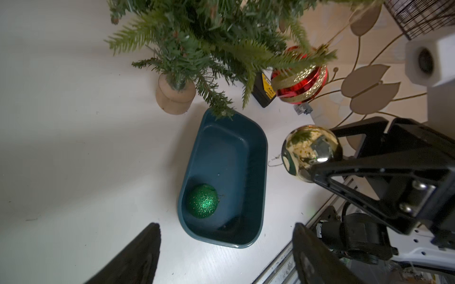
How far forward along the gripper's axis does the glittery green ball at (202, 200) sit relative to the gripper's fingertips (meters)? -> 0.137 m.
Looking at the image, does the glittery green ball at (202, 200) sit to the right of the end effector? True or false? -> False.
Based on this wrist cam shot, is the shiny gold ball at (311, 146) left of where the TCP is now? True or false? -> False.
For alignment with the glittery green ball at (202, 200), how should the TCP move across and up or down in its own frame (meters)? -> Left by 0.041 m and down by 0.119 m.
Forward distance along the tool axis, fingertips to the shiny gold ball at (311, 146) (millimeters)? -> 81 mm.
